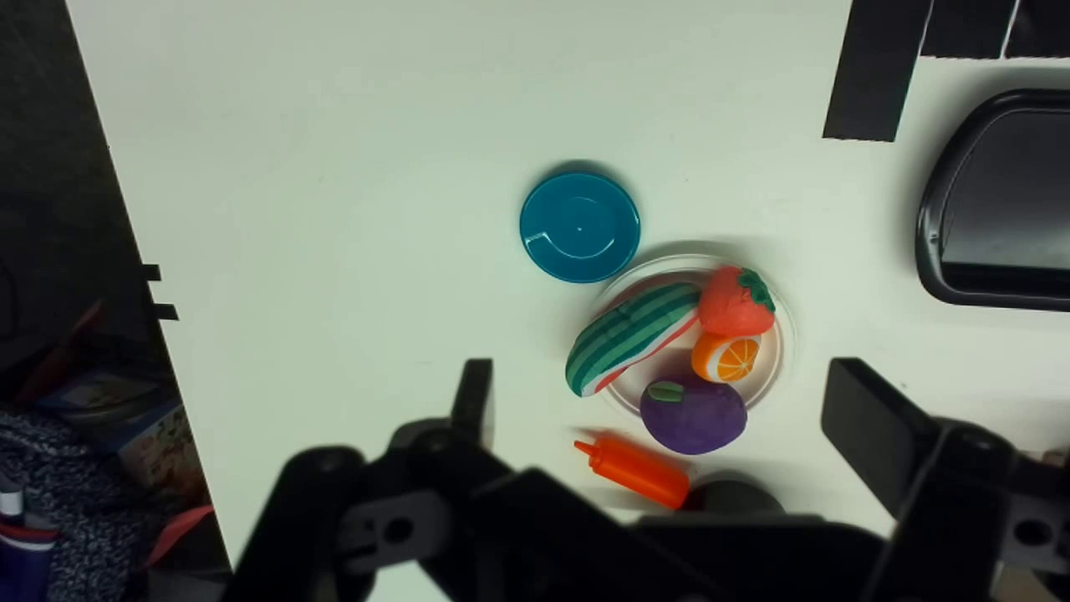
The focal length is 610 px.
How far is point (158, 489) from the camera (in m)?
1.048
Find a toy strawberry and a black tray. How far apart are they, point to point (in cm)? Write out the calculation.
Toy strawberry: pixel (737, 308), depth: about 46.0 cm
Black tray: pixel (993, 216), depth: about 45.5 cm
Difference across the image: about 20.0 cm
Depth difference = 46.0 - 45.5 = 0.5 cm
Straight-line distance = sqrt(difference across the image^2 + depth difference^2) = sqrt(20.0^2 + 0.5^2) = 20.0 cm
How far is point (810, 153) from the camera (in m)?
0.465
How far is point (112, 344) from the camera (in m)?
1.150
